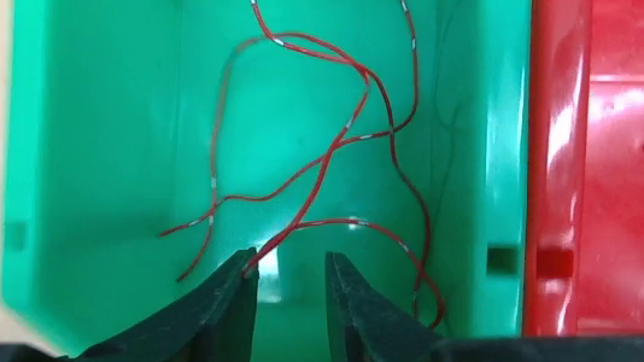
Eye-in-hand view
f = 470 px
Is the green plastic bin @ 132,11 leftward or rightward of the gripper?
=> left
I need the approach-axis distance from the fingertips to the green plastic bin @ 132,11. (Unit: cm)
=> 5.4
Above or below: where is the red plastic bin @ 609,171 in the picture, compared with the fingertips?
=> above
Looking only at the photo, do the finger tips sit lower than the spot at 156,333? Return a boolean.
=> false
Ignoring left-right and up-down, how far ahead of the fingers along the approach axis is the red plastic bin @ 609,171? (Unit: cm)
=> 2.8
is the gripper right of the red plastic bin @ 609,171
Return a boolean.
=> false
